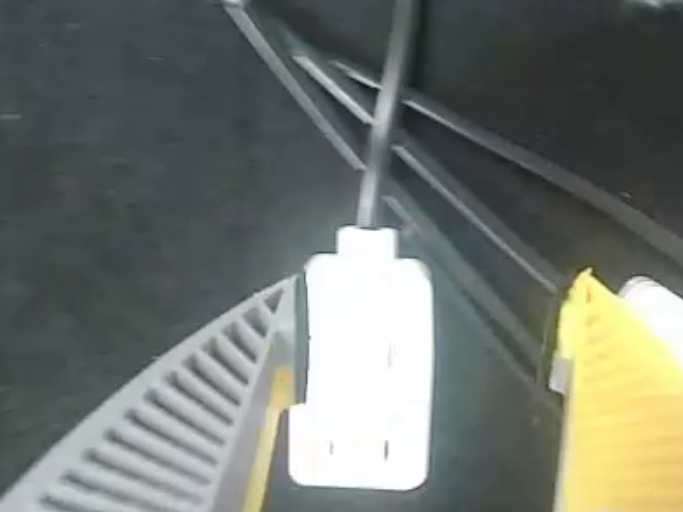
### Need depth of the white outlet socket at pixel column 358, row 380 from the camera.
Approximately 15.0 cm.

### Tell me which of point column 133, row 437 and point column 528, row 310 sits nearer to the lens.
Point column 133, row 437.

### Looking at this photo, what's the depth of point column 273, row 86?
Approximately 16.3 cm.

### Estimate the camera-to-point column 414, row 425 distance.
Approximately 15.3 cm.

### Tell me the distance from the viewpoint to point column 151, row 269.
Approximately 17.4 cm.

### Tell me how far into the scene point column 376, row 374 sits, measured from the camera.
Approximately 15.0 cm.

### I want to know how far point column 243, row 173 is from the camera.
Approximately 16.8 cm.

